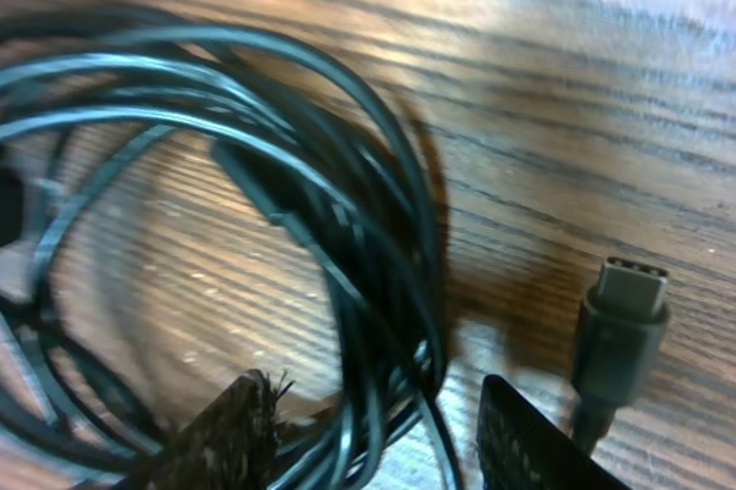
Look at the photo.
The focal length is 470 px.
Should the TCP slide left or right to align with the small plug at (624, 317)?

To grasp the small plug at (624, 317), the jaws have to slide right.

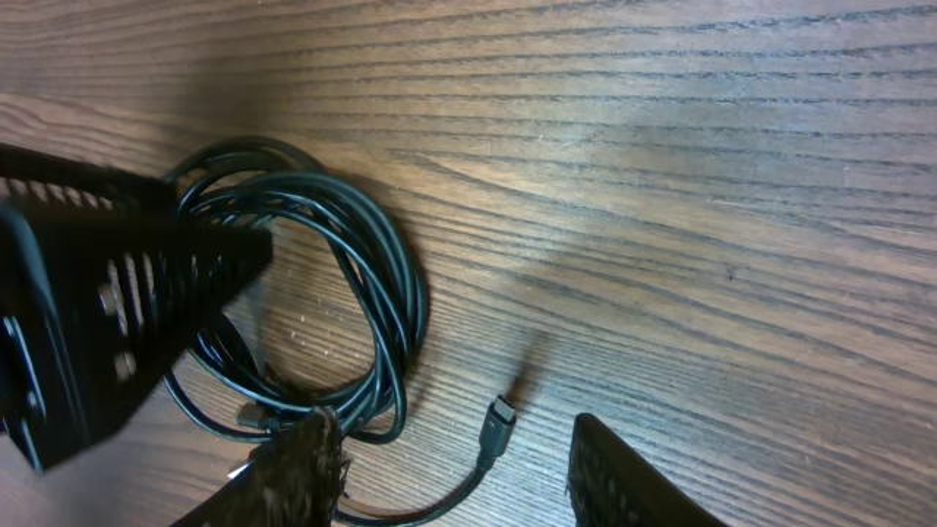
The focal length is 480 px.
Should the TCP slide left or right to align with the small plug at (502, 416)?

To grasp the small plug at (502, 416), the jaws have to slide right.

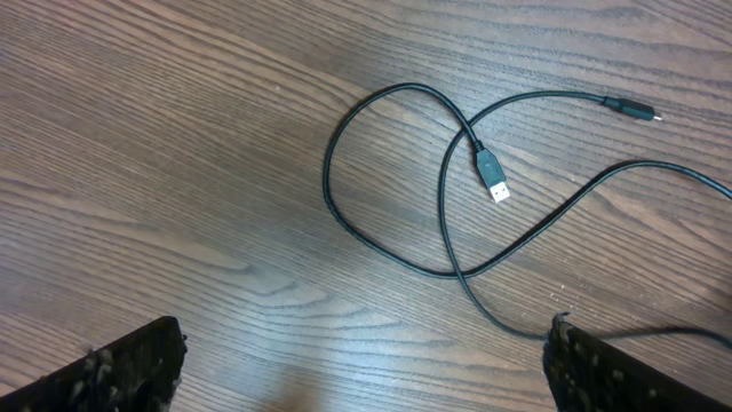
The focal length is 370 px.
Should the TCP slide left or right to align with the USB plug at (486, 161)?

To grasp the USB plug at (486, 161), the jaws have to slide right.

